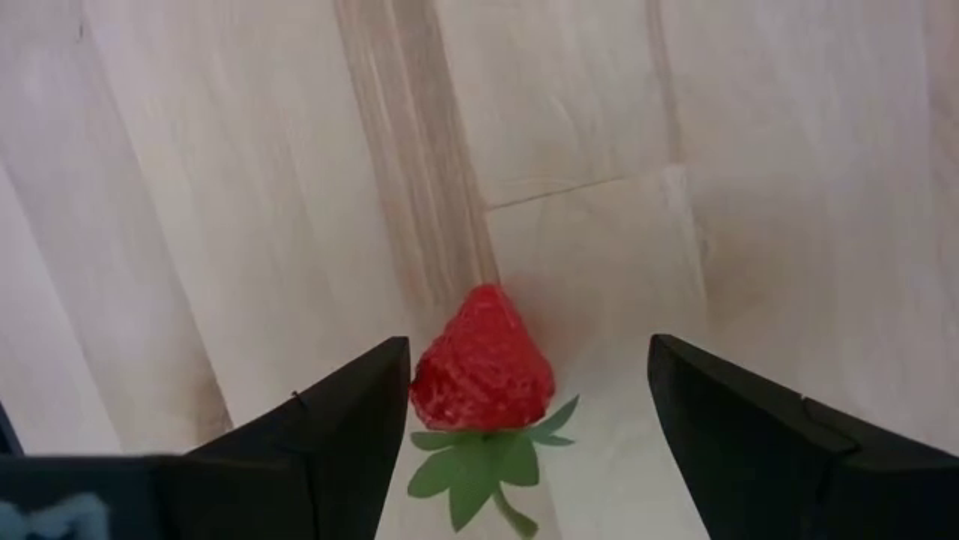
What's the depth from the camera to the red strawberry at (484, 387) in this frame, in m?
It's roughly 0.100 metres from the lens.
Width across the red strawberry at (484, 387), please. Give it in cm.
Close to 3.0 centimetres.
